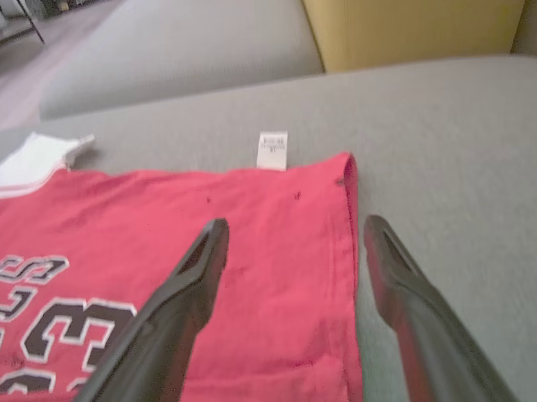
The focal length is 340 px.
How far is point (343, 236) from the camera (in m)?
0.236
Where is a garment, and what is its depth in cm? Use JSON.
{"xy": [39, 254], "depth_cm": 26.9}
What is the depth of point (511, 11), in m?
0.514
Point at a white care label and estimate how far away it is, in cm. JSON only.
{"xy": [273, 140], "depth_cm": 30.2}
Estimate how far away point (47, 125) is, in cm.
45.8
